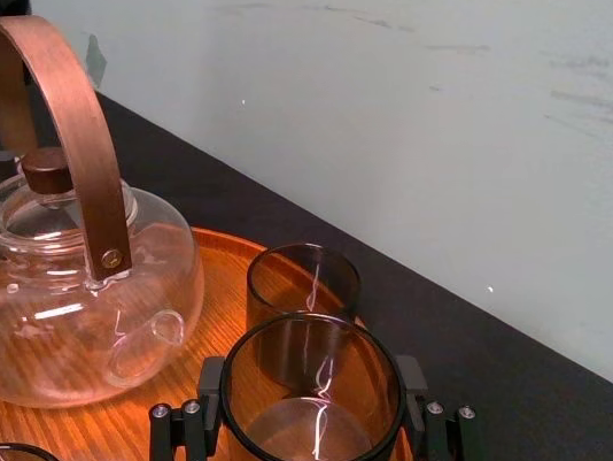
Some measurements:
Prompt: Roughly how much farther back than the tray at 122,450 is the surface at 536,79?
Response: How much farther the surface at 536,79 is than the tray at 122,450 from the camera: 0.059 m.

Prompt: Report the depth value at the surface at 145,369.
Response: Measured from the camera, the surface at 145,369 is 0.230 m away.

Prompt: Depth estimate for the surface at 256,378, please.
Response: Looking through the camera, the surface at 256,378 is about 0.185 m away.

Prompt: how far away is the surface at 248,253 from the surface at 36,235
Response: The distance of the surface at 36,235 from the surface at 248,253 is about 0.171 m.

